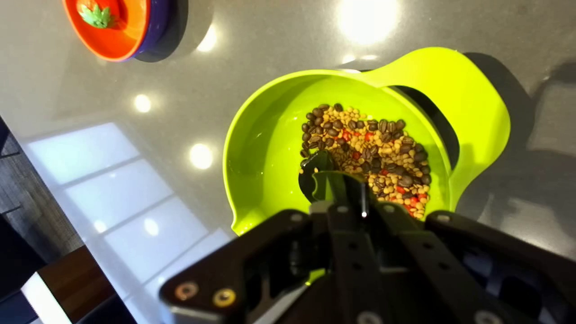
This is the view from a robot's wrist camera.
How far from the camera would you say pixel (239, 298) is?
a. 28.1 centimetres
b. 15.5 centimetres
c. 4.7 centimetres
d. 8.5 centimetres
d
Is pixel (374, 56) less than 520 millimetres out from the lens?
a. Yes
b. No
a
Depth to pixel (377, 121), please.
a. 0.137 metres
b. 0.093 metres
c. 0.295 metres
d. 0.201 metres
c
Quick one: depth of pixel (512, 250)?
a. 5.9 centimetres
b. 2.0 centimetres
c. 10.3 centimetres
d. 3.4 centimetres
c
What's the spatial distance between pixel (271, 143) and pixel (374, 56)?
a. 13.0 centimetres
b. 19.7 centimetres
a
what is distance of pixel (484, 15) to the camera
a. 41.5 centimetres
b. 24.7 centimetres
b
